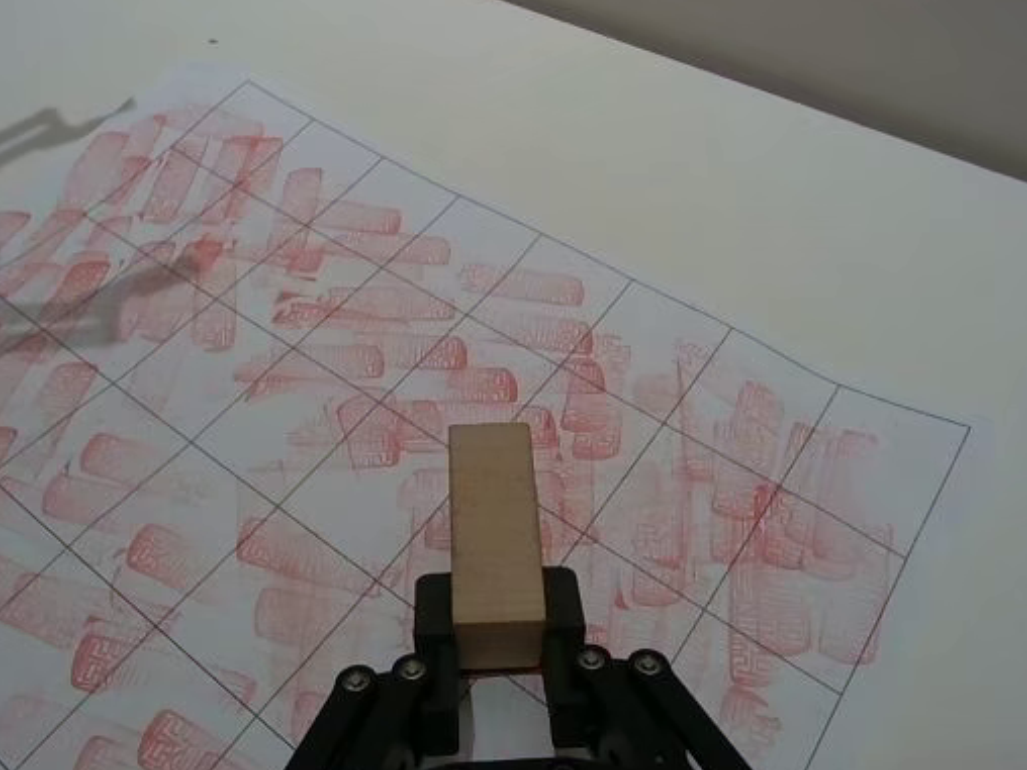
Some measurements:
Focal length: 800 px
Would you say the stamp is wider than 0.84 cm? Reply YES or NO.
YES.
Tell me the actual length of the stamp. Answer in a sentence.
The longest measurement of the stamp is around 5.4 cm.
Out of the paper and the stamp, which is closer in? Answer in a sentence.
Depth-wise, of the paper and the stamp, the nearer is the stamp.
